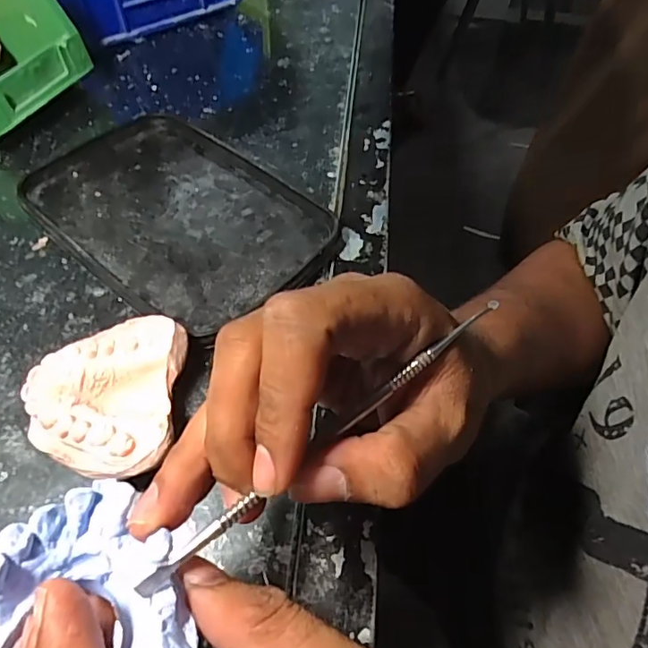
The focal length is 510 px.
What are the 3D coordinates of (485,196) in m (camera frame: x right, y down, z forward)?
(0.528, -0.418, 1.629)

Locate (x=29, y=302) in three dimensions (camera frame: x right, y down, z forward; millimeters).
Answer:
(-159, -12, 279)

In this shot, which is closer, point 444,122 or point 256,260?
point 256,260

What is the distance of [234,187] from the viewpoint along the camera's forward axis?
0.330m

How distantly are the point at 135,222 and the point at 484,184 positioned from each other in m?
1.516

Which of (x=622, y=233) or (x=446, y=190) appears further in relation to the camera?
(x=446, y=190)

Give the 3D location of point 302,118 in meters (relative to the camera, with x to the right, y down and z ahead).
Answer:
(-0.016, -0.154, 0.375)

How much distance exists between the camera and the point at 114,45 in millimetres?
430

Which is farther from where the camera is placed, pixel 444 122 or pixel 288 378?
pixel 444 122

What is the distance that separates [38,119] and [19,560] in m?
0.330

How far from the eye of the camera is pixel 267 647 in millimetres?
134

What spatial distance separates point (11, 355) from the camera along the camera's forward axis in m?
0.259

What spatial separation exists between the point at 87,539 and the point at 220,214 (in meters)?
0.212

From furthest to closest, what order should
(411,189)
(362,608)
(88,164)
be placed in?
(411,189) → (88,164) → (362,608)

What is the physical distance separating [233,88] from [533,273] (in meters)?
0.273

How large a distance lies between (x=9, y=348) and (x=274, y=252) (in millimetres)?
144

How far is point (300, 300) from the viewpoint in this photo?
0.452ft

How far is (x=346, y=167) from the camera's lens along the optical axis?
1.134ft

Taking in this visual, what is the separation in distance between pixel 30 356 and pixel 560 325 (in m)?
0.287

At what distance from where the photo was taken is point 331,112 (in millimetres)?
380

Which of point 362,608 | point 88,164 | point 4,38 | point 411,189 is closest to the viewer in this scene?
point 362,608

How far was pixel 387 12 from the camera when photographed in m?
0.481

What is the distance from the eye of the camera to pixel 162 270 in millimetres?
288
